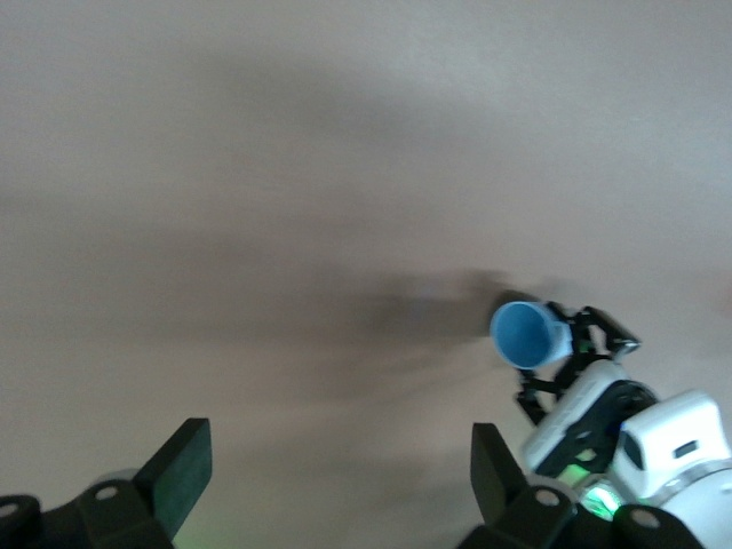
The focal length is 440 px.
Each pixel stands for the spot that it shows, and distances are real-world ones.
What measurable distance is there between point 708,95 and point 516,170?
0.273 m

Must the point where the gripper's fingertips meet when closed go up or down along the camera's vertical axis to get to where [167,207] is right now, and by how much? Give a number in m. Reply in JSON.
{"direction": "up", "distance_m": 0.120}

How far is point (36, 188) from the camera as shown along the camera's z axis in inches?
12.25

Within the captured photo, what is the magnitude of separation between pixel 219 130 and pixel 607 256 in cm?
52.9

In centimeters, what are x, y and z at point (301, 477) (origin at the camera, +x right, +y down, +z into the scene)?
(-9.2, 26.8, 59.8)

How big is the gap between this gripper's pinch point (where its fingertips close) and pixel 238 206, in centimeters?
26.4

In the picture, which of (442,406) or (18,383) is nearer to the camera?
(18,383)

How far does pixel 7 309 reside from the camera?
1.134 feet

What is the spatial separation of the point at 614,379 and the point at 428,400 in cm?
28.3

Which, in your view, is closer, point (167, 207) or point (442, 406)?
point (167, 207)

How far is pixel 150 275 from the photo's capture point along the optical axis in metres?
0.375

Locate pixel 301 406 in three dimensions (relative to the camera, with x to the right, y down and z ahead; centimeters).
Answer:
(-8.1, 15.1, 52.7)

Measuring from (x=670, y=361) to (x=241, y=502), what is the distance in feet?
2.699

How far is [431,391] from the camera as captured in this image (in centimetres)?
61.1

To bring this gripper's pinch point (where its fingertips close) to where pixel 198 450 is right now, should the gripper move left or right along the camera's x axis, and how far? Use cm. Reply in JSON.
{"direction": "left", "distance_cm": 4.4}

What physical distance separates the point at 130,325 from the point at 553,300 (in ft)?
1.690

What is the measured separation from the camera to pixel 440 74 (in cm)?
38.2

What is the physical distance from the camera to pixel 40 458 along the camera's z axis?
1.401ft

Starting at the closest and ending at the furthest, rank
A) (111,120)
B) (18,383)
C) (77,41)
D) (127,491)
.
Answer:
(127,491) < (77,41) < (111,120) < (18,383)

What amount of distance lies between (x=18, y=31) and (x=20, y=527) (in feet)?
0.985

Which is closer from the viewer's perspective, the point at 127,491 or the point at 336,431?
the point at 127,491

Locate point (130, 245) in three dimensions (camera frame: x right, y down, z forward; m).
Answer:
(-0.193, -0.028, 0.357)

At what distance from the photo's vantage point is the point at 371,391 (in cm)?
56.2

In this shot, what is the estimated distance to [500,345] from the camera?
533 mm

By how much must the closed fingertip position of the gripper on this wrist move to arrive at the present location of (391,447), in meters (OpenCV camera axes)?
(0.042, 0.182, 0.477)

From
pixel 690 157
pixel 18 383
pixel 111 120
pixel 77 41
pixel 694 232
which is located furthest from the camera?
pixel 694 232

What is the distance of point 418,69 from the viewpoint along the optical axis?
0.372 meters
